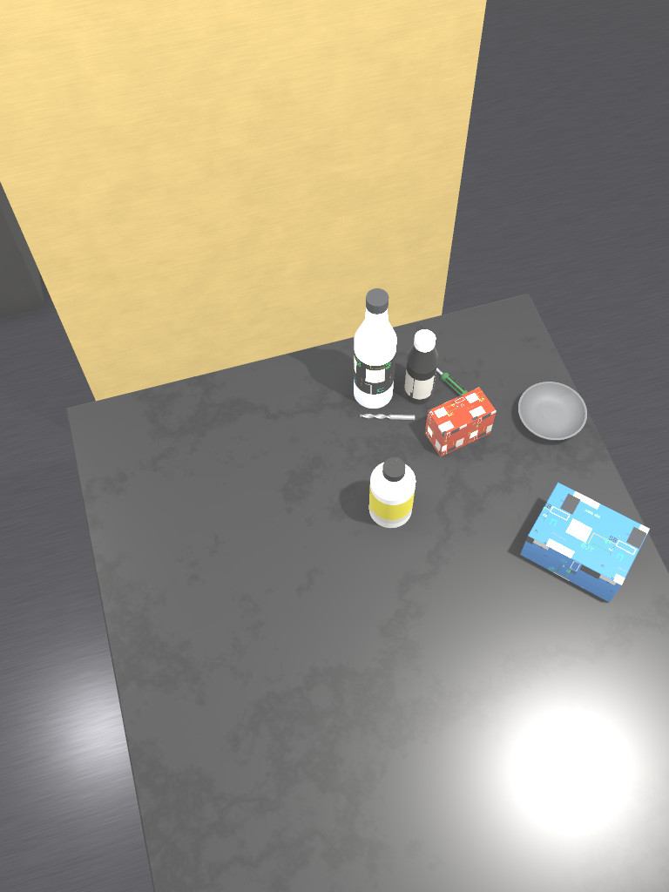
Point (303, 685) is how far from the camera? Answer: It's roughly 1.22 m from the lens.
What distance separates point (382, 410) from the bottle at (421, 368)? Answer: Estimated: 0.11 m.
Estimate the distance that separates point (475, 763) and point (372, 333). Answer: I'd say 0.57 m.
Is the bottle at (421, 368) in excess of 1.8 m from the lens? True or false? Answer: false
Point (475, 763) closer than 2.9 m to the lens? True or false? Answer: true
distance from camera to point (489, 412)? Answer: Somewhere near 1.35 m.
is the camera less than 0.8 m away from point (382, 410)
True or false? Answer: false
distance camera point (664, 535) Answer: 2.13 m.
